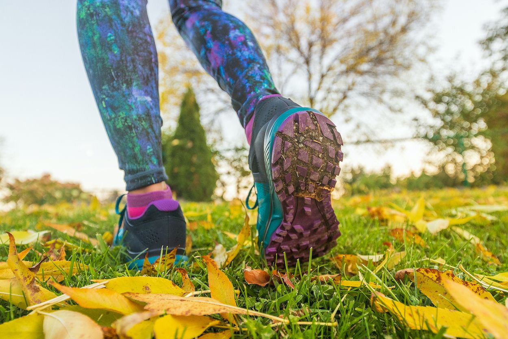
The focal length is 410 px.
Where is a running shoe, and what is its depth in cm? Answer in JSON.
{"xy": [294, 180], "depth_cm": 54.1}
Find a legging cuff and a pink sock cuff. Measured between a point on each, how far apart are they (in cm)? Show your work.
Legging cuff: pixel (145, 179), depth ≈ 61.1 cm
Pink sock cuff: pixel (148, 198), depth ≈ 62.9 cm
Offset in the image plane ≈ 3.0 cm
Depth offset = 62.9 − 61.1 = 1.8 cm
Total distance = √(offset in the image plane² + depth offset²) = √(3.0² + 1.8²) = 3.5 cm
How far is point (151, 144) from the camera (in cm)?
61.3
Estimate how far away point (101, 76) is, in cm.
59.8
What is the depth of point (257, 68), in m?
0.653
